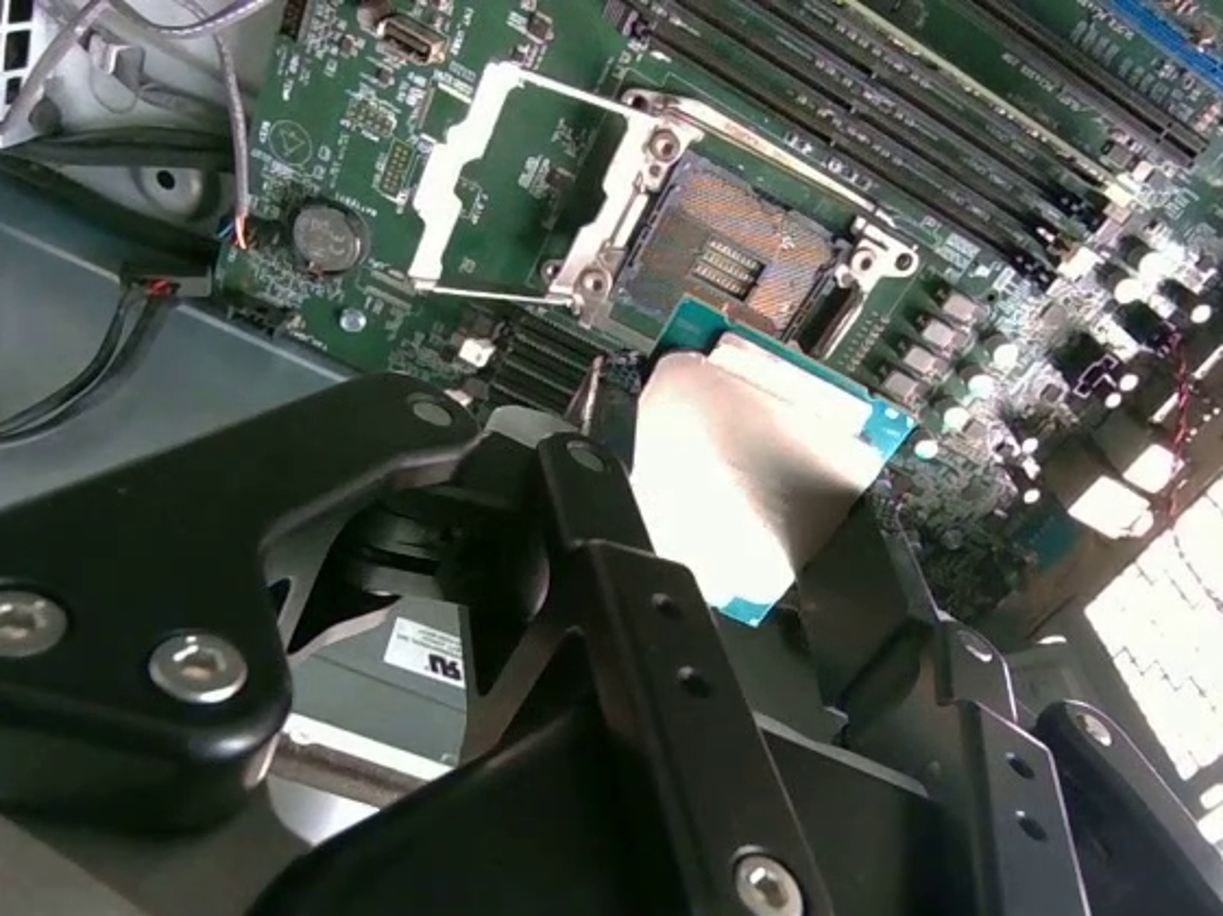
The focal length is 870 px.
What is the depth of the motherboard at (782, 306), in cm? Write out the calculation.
Physical span ≈ 31.8 cm
Edge pixels: (234, 306), (1219, 306)
Span in pixels = 1219 - 234 = 985 px
Depth = focal length × physical span / span in pixels = 870 × 31.8 / 985 = 28.1 cm
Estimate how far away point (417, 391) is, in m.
0.108
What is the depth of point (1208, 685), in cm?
24.7
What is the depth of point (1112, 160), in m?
0.251
